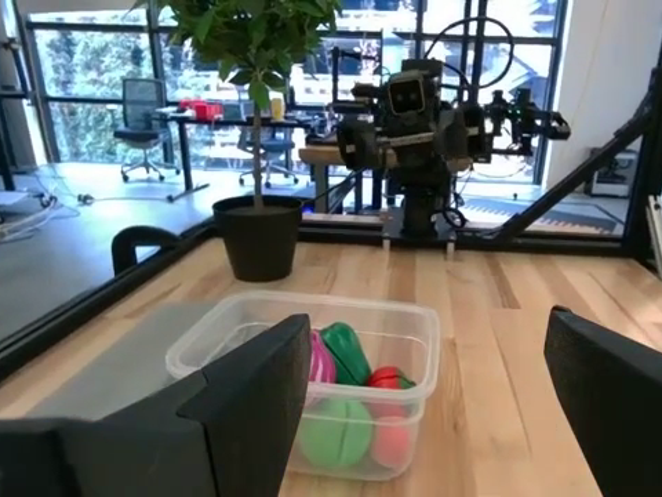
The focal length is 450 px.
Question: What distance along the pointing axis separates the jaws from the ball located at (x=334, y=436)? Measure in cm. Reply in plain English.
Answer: The forward distance from the fingertips along the tool axis to the ball located at (x=334, y=436) is 12.5 cm.

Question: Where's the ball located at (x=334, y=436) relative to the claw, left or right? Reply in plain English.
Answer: Relative to my fingers, the ball located at (x=334, y=436) is on my left.

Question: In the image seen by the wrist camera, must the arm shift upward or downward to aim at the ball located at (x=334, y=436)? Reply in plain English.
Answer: The gripper, to aim squarely at the ball located at (x=334, y=436), must move in the image down.

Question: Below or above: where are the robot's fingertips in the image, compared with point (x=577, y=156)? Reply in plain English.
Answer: In the image, the robot's fingertips are below point (x=577, y=156).

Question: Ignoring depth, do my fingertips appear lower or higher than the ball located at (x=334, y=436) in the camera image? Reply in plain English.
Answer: In the camera image, the fingertips appear higher than the ball located at (x=334, y=436).

